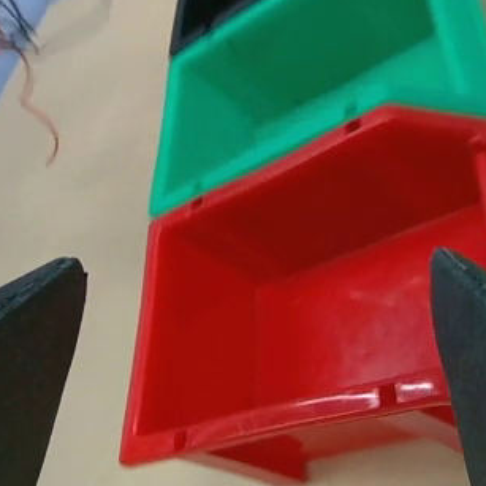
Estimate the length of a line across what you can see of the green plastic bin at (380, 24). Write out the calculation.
Physical size ≈ 17.6 cm
Edges: (166, 100), (483, 15)
Size in the image = √((483 − 166)² + (100 − 15)²) = 328 px
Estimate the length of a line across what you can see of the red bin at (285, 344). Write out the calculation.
Physical size ≈ 12.9 cm
Edges: (299, 148), (364, 447)
Size in the image = √((364 − 299)² + (447 − 148)²) = 306 px
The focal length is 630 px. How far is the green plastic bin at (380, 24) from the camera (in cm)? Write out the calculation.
Distance = focal length × physical size / size in the image = 630 × 17.6 / 328 = 33.8 cm
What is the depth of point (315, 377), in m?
0.305
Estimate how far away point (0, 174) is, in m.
0.696
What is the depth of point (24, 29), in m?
0.889
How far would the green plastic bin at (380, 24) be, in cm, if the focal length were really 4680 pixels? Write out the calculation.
Distance = focal length × physical size / size in the image = 4680 × 17.6 / 328 = 251.1 cm
